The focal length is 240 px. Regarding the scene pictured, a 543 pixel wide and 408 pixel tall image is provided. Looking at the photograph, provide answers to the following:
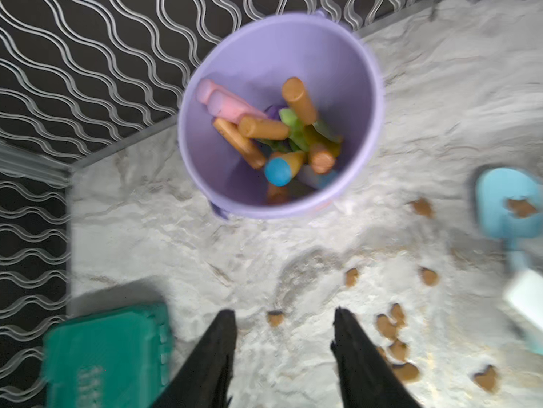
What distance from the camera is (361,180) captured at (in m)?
0.365

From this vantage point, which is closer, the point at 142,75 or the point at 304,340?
the point at 304,340

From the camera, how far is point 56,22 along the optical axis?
13.35 inches

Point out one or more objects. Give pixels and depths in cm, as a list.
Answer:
- bucket (283, 54): 28.4 cm

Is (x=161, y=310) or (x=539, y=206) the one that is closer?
(x=539, y=206)

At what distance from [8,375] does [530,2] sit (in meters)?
0.984

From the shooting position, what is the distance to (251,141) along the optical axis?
0.303m

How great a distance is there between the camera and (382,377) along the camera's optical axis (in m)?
0.064

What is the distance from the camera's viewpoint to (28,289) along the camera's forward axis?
0.482 m

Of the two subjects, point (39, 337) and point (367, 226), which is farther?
point (39, 337)

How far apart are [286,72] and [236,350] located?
0.373m

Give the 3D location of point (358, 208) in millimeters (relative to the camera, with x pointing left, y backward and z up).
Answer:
(-131, -359, -6)

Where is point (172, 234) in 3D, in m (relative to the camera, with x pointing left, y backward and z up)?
(0.173, -0.448, -0.048)

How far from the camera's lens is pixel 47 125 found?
1.575 feet

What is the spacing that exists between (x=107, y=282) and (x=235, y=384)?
28.4cm

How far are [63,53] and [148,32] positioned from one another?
12.9cm

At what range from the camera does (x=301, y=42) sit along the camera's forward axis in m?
0.263

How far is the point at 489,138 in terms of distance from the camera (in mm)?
322
